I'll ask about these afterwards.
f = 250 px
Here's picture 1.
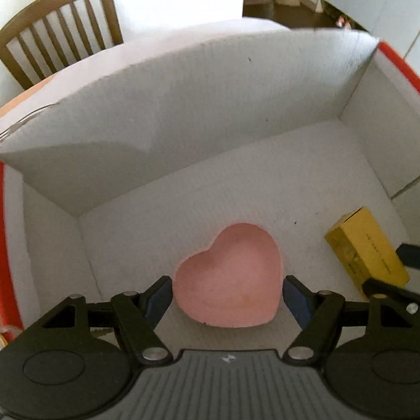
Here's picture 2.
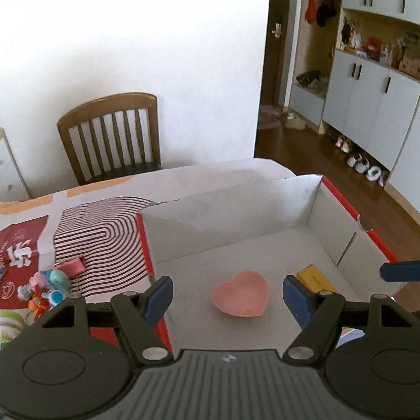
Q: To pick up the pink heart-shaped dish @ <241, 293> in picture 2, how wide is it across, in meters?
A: It measures about 0.074 m.
